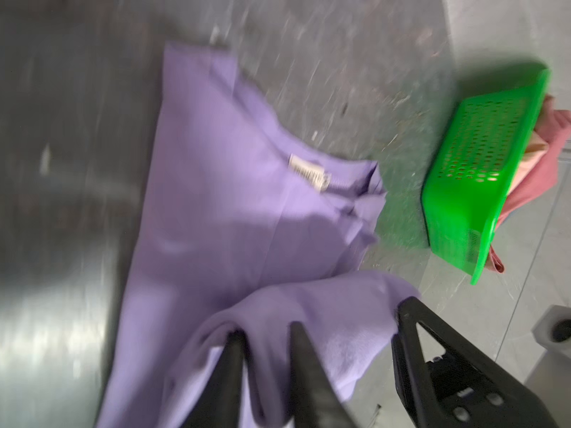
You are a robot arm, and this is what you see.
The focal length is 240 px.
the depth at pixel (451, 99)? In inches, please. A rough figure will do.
Pixel (451, 99) sits about 16 in away.

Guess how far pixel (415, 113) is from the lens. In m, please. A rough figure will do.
Pixel (415, 113) sits about 0.30 m away.

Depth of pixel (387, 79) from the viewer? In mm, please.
It's 225 mm away.

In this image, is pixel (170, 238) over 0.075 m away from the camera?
Yes.

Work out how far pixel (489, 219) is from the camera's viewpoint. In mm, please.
About 331 mm.

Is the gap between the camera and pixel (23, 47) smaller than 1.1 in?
No.

